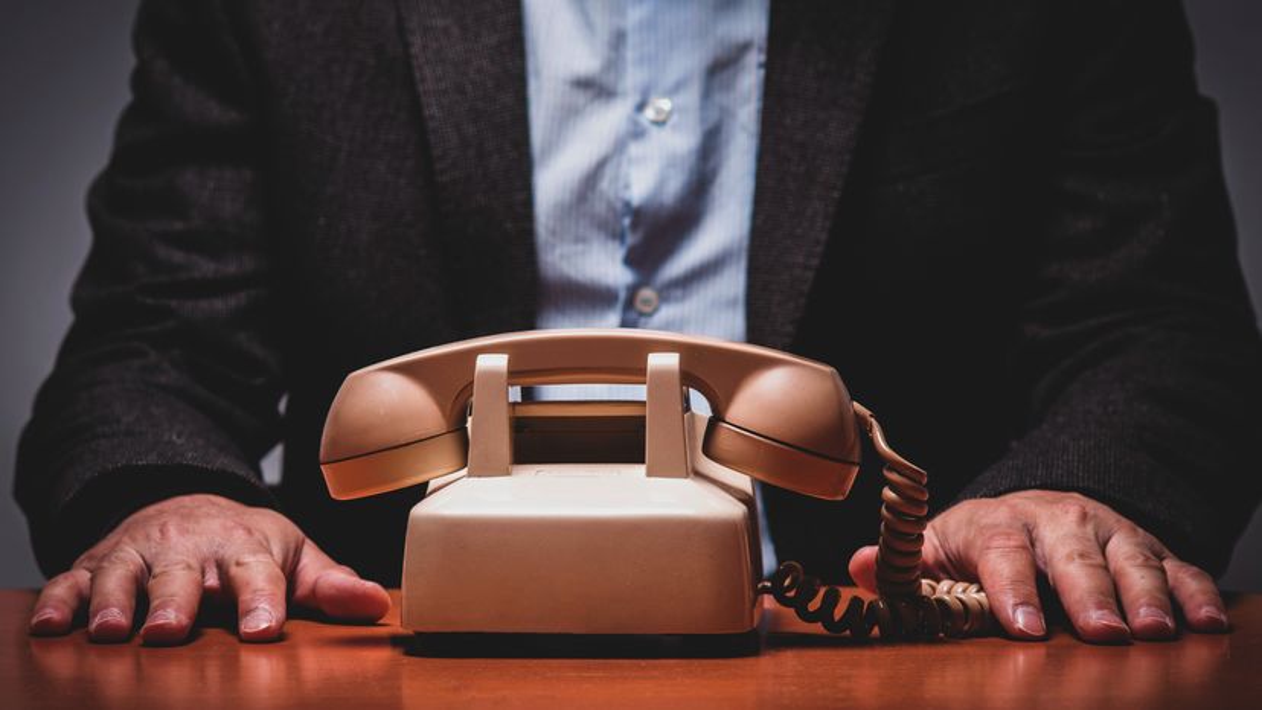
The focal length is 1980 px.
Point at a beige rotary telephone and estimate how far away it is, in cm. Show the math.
Location: (622, 489)
Edges: (320, 448), (983, 594)
Size in pixels = sqrt((983 - 320)^2 + (594 - 448)^2) = 679 px
Physical size: about 28.3 cm
Distance = focal length * physical size / size in pixels = 1980 * 28.3 / 679 = 82.5 cm
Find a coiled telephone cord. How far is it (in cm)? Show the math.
Location: (892, 570)
Edges: (861, 406), (895, 637)
Size in pixels = sqrt((895 - 861)^2 + (637 - 406)^2) = 233 px
Physical size: about 10.2 cm
Distance = focal length * physical size / size in pixels = 1980 * 10.2 / 233 = 86.7 cm
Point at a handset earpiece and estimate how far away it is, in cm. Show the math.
Location: (736, 384)
Edges: (329, 412), (851, 402)
Size in pixels = sqrt((851 - 329)^2 + (412 - 402)^2) = 522 px
Physical size: about 21.9 cm
Distance = focal length * physical size / size in pixels = 1980 * 21.9 / 522 = 83.1 cm
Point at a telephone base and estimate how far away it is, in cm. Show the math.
Location: (584, 552)
Edges: (404, 558), (755, 549)
Size in pixels = sqrt((755 - 404)^2 + (558 - 549)^2) = 351 px
Physical size: about 13.8 cm
Distance = focal length * physical size / size in pixels = 1980 * 13.8 / 351 = 77.8 cm
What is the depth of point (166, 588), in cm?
86.3
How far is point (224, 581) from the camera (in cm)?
89.6
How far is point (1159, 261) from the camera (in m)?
1.187
